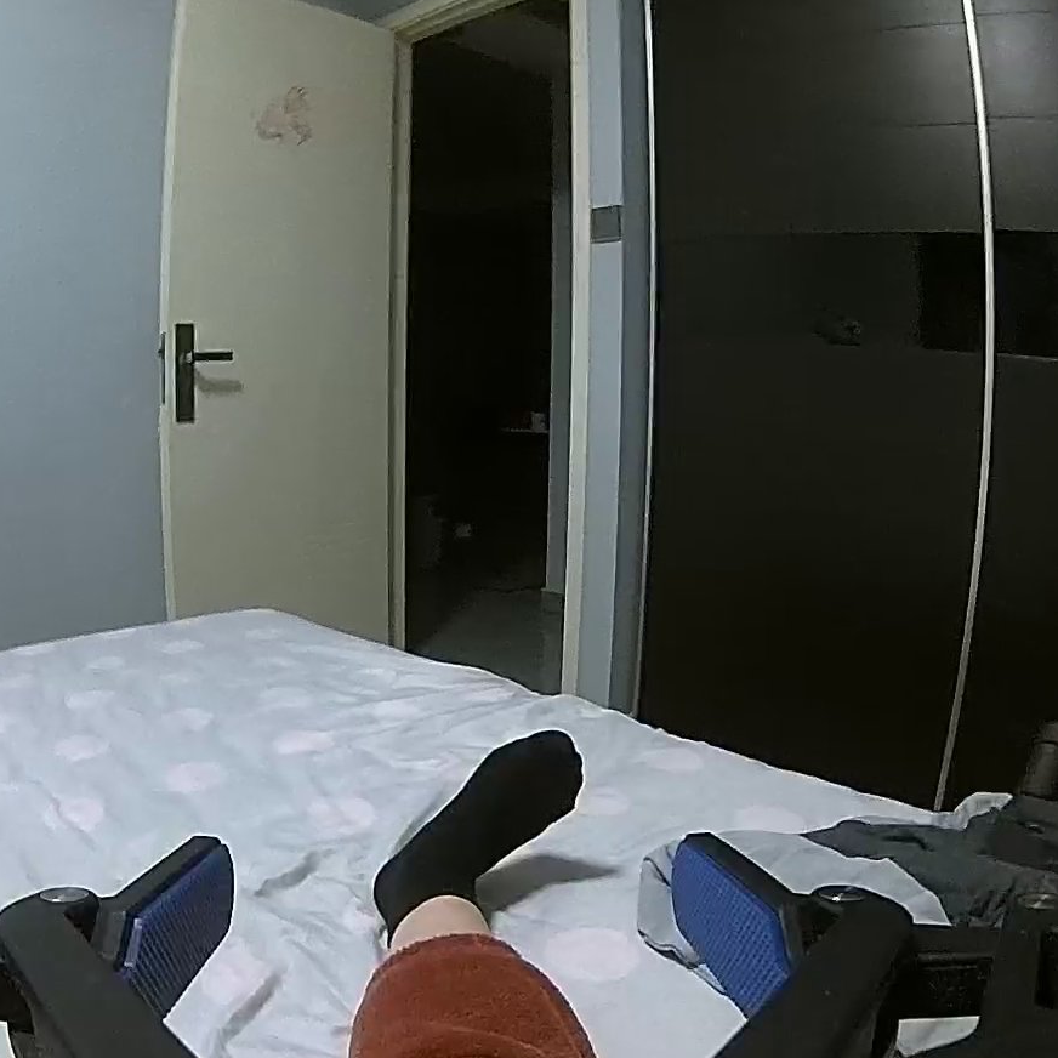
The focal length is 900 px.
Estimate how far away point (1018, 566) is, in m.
1.477
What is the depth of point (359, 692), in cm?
122.0
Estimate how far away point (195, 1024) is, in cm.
54.0
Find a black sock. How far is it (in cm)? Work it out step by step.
Pixel: (523, 786)
Edge pixels: (385, 920), (571, 741)
Apparent size = √((571 − 385)² + (920 − 741)²) = 258 px
True size ≈ 20.7 cm
Distance from the camera = focal length × true size ÷ apparent size = 900 × 20.7 ÷ 258 = 72.2 cm
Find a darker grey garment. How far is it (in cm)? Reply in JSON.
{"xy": [954, 863], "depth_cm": 70.3}
